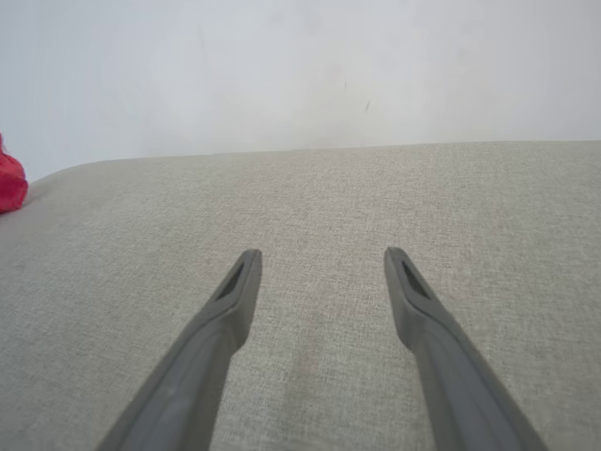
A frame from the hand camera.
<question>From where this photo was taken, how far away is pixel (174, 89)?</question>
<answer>The camera is 619 mm from pixel (174, 89).</answer>
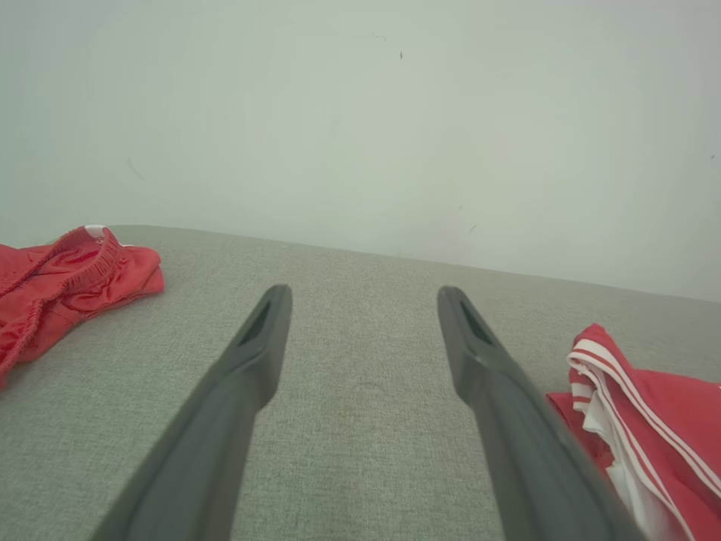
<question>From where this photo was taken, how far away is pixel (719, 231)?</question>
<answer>The camera is 678 mm from pixel (719, 231).</answer>
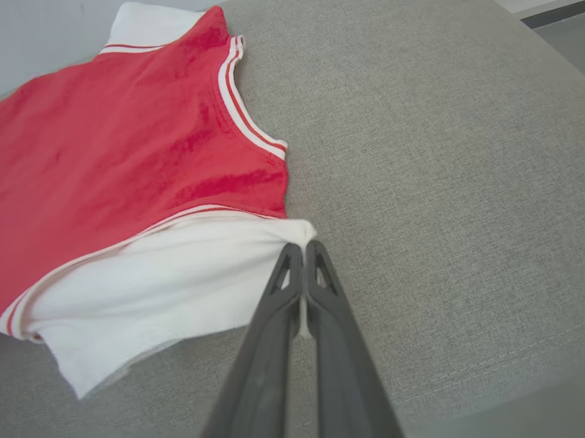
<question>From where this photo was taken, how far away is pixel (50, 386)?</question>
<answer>The camera is 204 mm from pixel (50, 386).</answer>
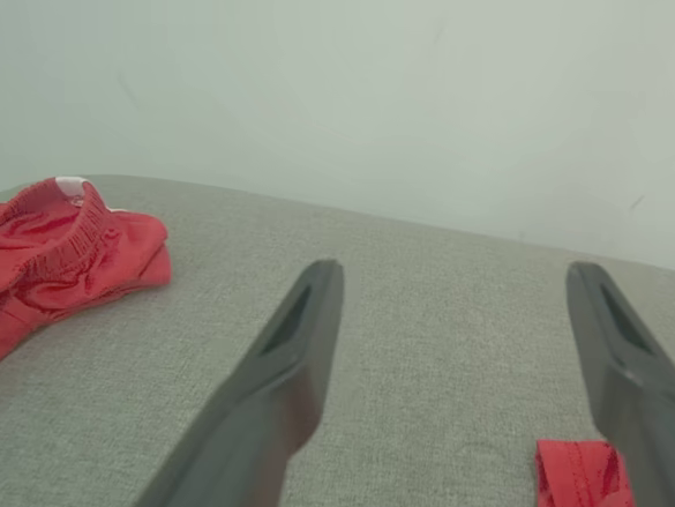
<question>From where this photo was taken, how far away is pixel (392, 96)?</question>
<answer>The camera is 601 mm from pixel (392, 96).</answer>
